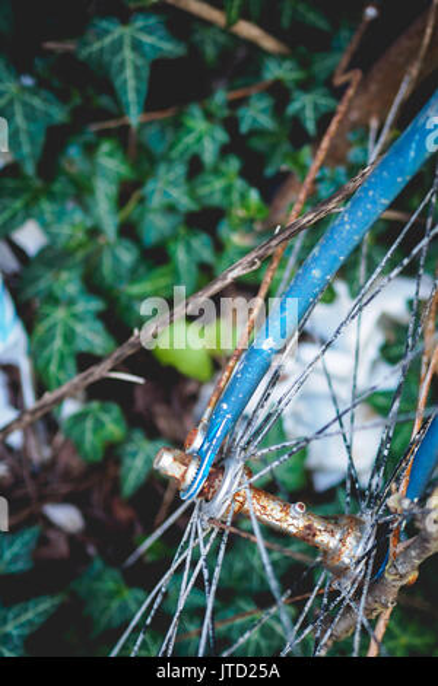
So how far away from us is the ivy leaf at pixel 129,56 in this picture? roughly 39.9 centimeters
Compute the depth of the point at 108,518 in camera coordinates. roughly 56.7 centimeters
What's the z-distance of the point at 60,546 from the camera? roughly 56.0 centimeters
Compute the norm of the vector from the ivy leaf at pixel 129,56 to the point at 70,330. roughly 22.6 centimeters
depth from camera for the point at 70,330 roughly 48.6 centimeters
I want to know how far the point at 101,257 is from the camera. roughly 49.9 centimeters
